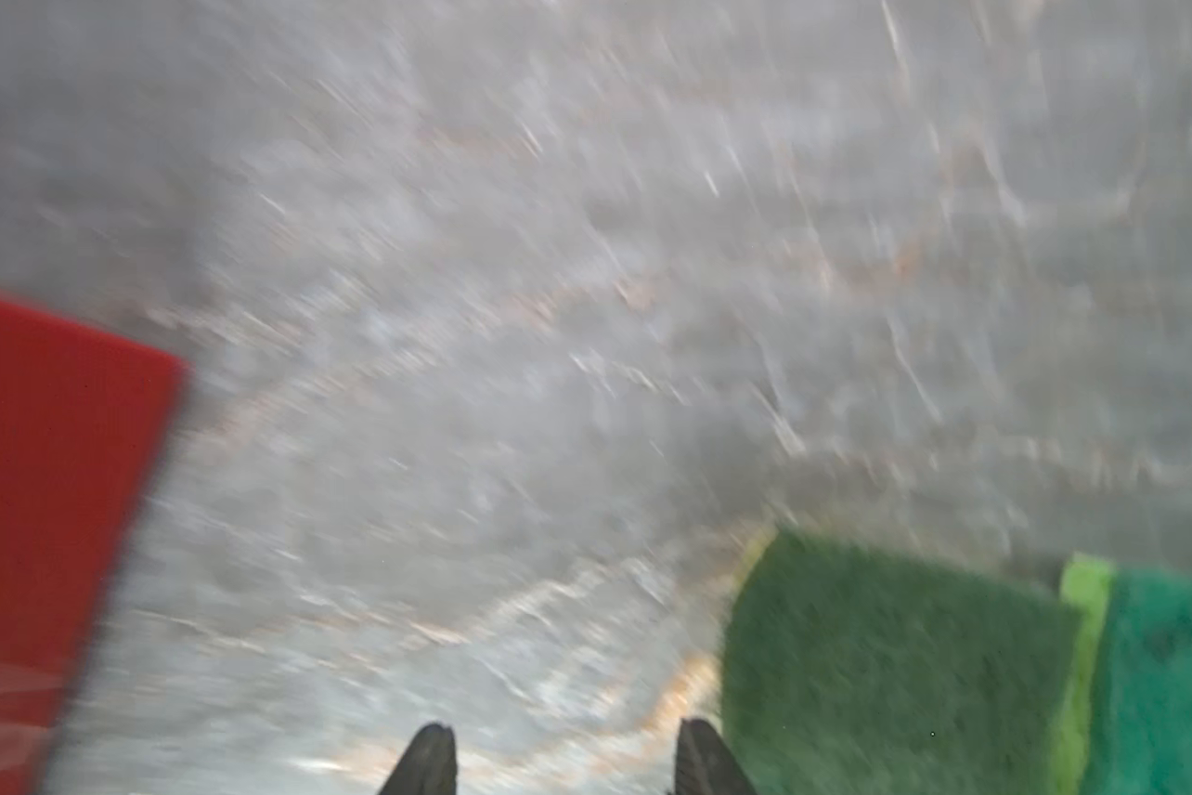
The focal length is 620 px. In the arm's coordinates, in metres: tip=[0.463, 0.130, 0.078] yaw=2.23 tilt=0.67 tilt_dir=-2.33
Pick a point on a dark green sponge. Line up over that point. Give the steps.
Dark green sponge: pixel (894, 667)
Where the gripper would land: (598, 665)
Error right in the picture ≈ 0.063 m
Error up in the picture ≈ 0.006 m
Picture right, in the arm's axes = (cos(yaw), sin(yaw)) = (cos(2.23), sin(2.23)) = (-0.612, 0.790)
Picture up, in the arm's axes = (-sin(yaw), cos(yaw)) = (-0.790, -0.612)
Move = error right × picture right + error up × picture up = 0.063 × (-0.612, 0.790) + 0.006 × (-0.790, -0.612) = (-0.043, 0.046) m
New position = tip + move = (0.463, 0.130) + (-0.043, 0.046) = (0.420, 0.176) m
Distance to move = √((-0.043)² + 0.046²) = 0.063 m
Lined up to begin with (within 0.02 m)? 0.063 ≥ 0.02, so no
